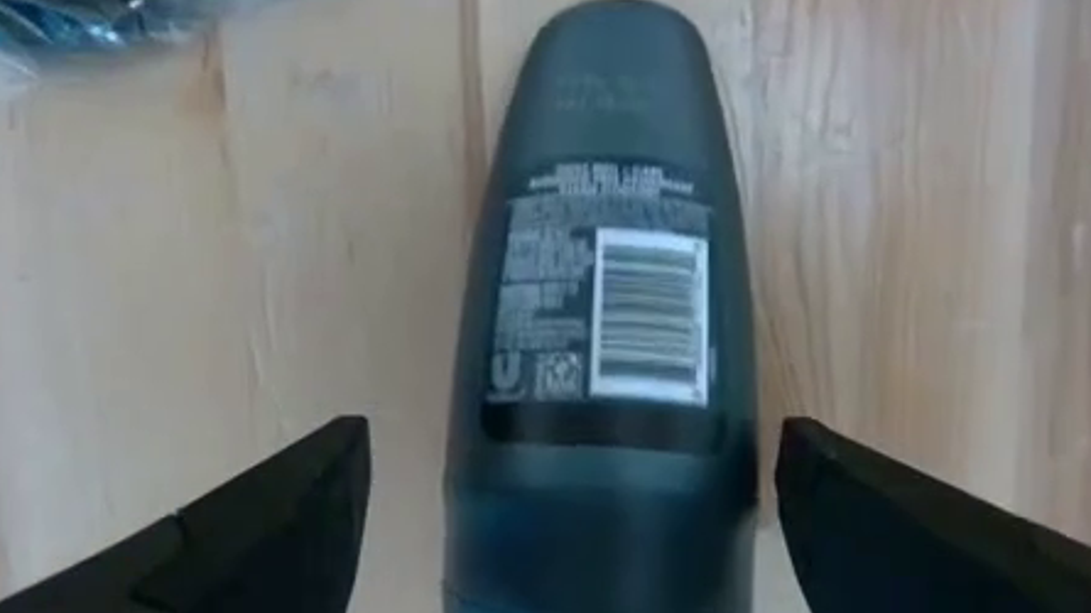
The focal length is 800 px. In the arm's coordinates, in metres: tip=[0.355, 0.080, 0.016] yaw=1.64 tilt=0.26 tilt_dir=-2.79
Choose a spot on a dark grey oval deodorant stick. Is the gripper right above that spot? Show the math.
Dark grey oval deodorant stick: pixel (604, 467)
Going straight down, the gripper lands at: (574, 447)
Error right in the image: about 0.004 m
Error up in the image: about 0.001 m
Image right, in the arm's axes = (cos(yaw), sin(yaw)) = (cos(1.64), sin(1.64)) = (-0.069, 0.998)
Image up, in the arm's axes = (-sin(yaw), cos(yaw)) = (-0.998, -0.069)
Move = error right * image right + error up * image up = 0.004 * (-0.069, 0.998) + 0.001 * (-0.998, -0.069) = (-0.001, 0.004) m
Target = tip + move = (0.355, 0.080) + (-0.001, 0.004) = (0.354, 0.084) m
Distance to move = sqrt((-0.001)^2 + 0.004^2) = 0.004 m
Lined up (within 0.02 m)? 0.004 < 0.02, so yes
